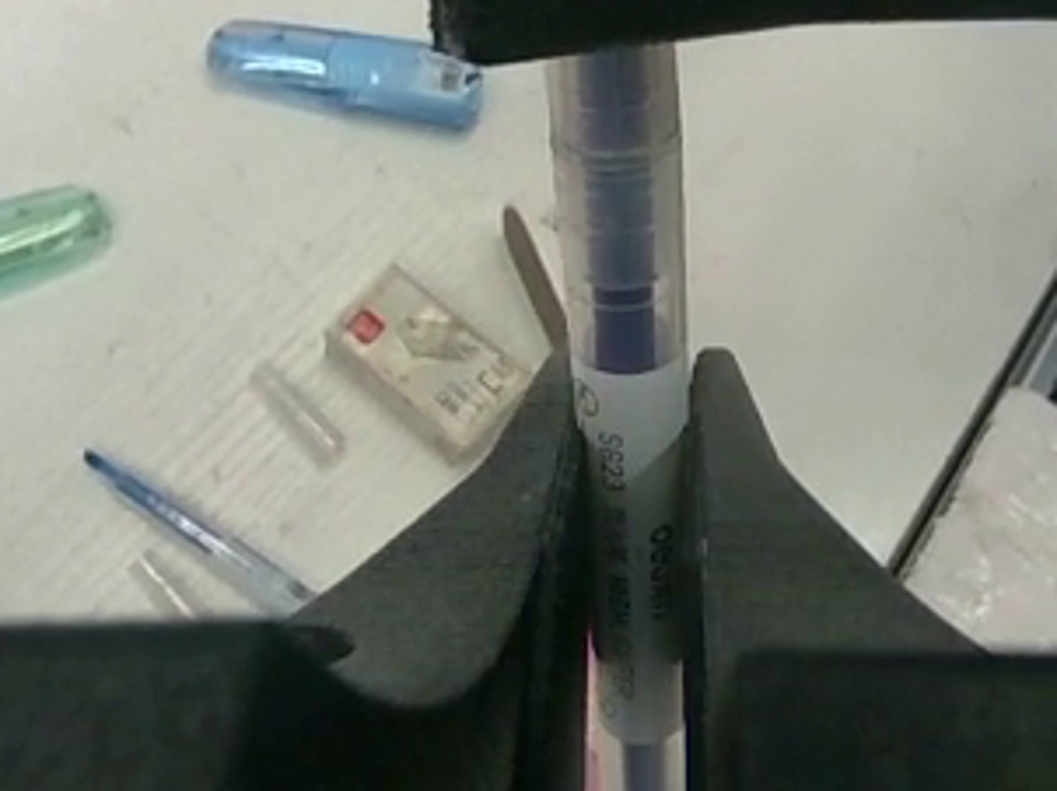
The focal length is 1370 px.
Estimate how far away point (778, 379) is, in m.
0.43
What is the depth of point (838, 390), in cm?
43.8
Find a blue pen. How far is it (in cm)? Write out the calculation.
Pixel: (309, 64)
Edges: (208, 46), (480, 93)
Span in the image = sqrt((480 - 208)**2 + (93 - 46)**2) = 276 px
True span ~ 8.5 cm
Depth = focal length * true span / span in the image = 1370 * 8.5 / 276 = 42.2 cm
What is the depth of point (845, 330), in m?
0.45
